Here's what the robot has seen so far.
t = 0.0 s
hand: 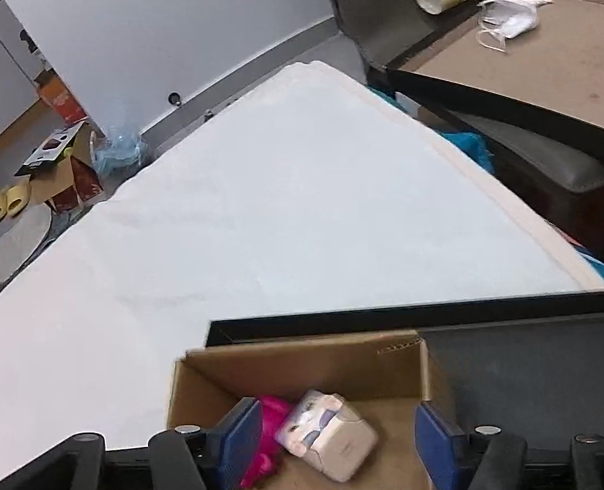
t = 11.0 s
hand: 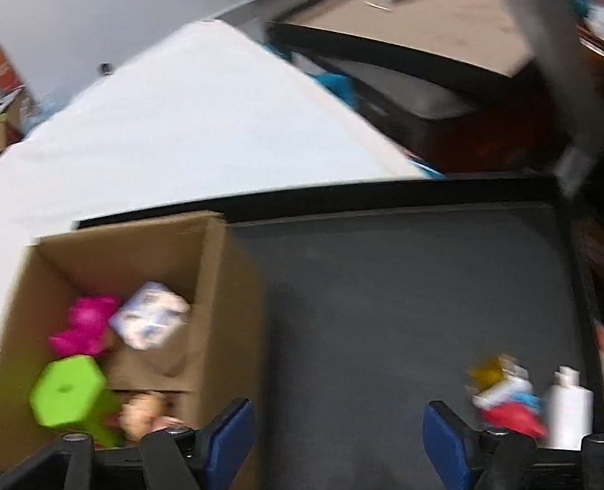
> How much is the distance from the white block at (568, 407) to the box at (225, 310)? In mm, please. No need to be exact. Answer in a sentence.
The distance of the white block at (568, 407) from the box at (225, 310) is about 197 mm.
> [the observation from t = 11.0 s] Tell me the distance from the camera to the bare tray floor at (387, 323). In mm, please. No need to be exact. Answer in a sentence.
Along the camera's viewing axis, the bare tray floor at (387, 323) is 307 mm out.
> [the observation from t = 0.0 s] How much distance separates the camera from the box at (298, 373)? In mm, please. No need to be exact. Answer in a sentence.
By my estimate, the box at (298, 373) is 278 mm from the camera.
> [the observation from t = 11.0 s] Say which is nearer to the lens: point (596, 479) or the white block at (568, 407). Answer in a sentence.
Between point (596, 479) and the white block at (568, 407), the one more in the foreground is point (596, 479).
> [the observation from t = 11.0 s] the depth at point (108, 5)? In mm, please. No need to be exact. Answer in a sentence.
The camera's distance to point (108, 5) comes out to 1313 mm.
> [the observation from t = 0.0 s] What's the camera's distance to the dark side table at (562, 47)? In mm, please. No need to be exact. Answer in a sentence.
The camera's distance to the dark side table at (562, 47) comes out to 522 mm.
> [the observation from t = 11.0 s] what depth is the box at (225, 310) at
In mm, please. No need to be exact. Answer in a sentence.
Relative to the camera, the box at (225, 310) sits at a depth of 241 mm.
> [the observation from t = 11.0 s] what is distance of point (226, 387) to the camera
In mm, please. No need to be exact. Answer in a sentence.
The distance between the lens and point (226, 387) is 228 mm.
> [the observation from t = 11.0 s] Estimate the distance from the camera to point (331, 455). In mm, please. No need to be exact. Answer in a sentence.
From the lens, point (331, 455) is about 267 mm away.
